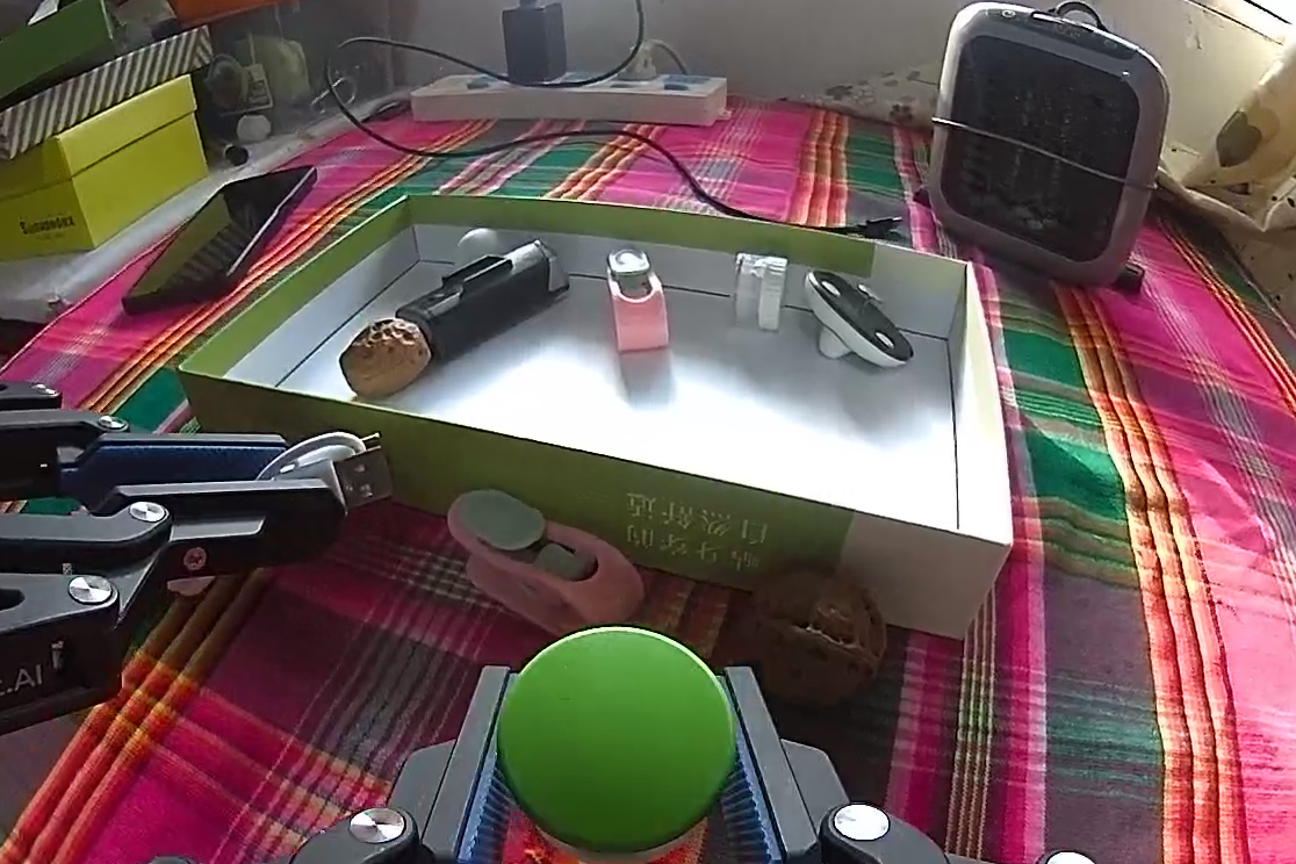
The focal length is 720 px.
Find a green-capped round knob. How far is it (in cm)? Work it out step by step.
Position in the image: (617, 738)
Opposite edges: (534, 822), (698, 657)
Apparent size = sqrt((698 - 534)**2 + (822 - 657)**2) = 233 px
Actual size ~ 3.2 cm
Depth = focal length * actual size / apparent size = 720 * 3.2 / 233 = 9.9 cm
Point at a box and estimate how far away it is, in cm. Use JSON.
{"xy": [88, 182], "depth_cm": 37.9}
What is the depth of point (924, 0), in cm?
45.2
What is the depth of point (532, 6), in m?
0.453
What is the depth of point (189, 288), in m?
0.307
